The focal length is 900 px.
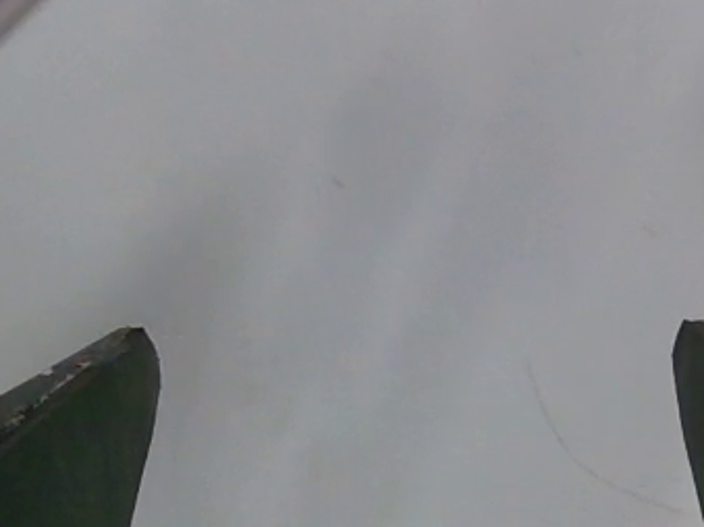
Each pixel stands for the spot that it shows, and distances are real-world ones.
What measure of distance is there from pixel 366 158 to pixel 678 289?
0.121 metres

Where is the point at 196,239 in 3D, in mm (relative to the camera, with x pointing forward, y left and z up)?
(308, 52, 8)

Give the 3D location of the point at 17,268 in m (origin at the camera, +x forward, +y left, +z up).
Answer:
(0.300, 0.108, -0.001)

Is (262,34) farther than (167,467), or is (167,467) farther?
(262,34)

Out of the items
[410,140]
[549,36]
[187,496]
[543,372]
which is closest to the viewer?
[187,496]

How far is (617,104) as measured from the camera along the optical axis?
34.8 cm

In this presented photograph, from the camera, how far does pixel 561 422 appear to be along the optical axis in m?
0.279

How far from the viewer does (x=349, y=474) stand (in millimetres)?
269

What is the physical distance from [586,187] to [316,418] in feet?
0.436

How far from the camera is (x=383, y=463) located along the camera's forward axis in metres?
0.271

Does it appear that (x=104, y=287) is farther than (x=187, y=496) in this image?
Yes

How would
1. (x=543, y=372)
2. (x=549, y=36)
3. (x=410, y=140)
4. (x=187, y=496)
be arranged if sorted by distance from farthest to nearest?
(x=549, y=36), (x=410, y=140), (x=543, y=372), (x=187, y=496)

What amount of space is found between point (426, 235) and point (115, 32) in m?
0.149

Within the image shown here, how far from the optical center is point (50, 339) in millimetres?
288

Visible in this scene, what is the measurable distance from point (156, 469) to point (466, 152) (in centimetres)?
15.6

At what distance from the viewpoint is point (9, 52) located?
0.347 metres

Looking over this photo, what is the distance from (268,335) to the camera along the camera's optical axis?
11.47 inches

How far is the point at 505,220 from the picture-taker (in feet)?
1.039

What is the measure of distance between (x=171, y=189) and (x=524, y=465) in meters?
0.152

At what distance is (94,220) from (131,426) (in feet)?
0.606

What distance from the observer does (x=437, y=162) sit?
0.328 m

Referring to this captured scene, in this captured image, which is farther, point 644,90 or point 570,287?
point 644,90

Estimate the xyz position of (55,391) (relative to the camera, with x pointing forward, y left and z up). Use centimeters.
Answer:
(11.4, 3.6, -1.6)
